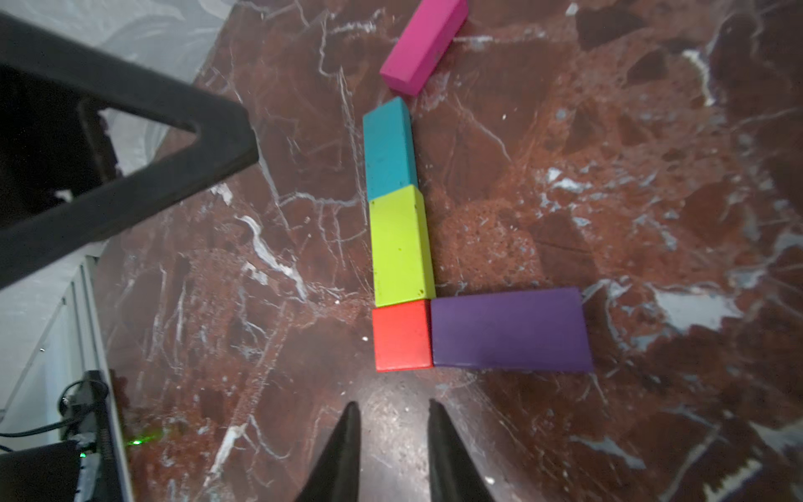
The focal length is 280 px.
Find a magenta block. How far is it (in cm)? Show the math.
Position in the image: (411, 61)
Edges: (404, 29), (443, 53)
Size in the image = √((443 − 404)² + (53 − 29)²) = 46 px
Real size ≈ 3.1 cm
Depth = focal length × real size / size in the image = 280 × 3.1 / 46 = 18.9 cm
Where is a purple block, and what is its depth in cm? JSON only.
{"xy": [517, 330], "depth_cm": 11.5}
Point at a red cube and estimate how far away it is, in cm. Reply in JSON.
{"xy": [402, 346], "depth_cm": 13.7}
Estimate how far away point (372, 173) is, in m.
0.174
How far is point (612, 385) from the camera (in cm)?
10.8
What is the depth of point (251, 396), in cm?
19.9
